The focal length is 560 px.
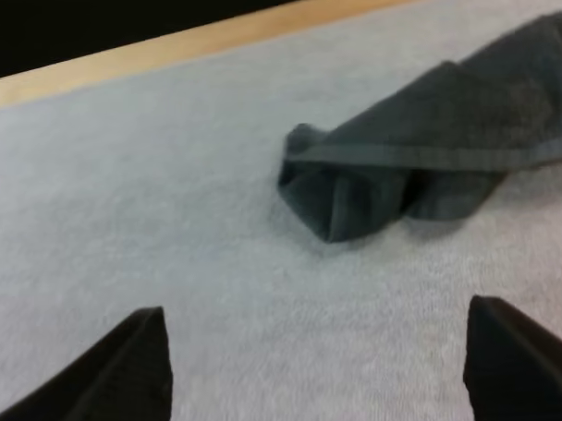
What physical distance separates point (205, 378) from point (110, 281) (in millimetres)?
130

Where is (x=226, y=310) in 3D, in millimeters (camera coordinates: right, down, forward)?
(-41, 75, 418)

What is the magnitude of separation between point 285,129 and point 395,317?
182 millimetres

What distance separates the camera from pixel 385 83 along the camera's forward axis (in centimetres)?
44.1

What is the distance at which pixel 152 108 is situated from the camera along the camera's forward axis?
53.7cm

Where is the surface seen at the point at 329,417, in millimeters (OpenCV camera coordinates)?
(31, 131, 355)

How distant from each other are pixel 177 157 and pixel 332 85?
14.8cm

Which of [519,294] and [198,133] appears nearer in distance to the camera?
[519,294]

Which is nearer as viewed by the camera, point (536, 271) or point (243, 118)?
point (536, 271)

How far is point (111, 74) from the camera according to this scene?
58.1cm

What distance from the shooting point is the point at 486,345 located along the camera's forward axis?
0.10 meters

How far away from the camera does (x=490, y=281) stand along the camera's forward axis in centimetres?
34.9

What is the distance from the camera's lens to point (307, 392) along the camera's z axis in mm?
367

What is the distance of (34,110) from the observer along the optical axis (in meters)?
0.61

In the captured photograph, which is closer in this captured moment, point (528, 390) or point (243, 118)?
point (528, 390)

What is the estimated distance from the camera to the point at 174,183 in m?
0.49

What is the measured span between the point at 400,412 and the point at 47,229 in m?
0.36

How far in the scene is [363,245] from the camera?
393 mm

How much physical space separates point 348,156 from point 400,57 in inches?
5.20

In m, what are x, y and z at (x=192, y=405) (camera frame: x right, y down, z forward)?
(-0.062, 0.138, 0.398)

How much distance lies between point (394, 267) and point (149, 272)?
20.2 centimetres

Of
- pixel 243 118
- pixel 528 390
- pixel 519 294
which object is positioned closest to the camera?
pixel 528 390

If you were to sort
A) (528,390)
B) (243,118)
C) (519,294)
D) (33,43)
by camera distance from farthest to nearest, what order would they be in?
(33,43) > (243,118) > (519,294) > (528,390)
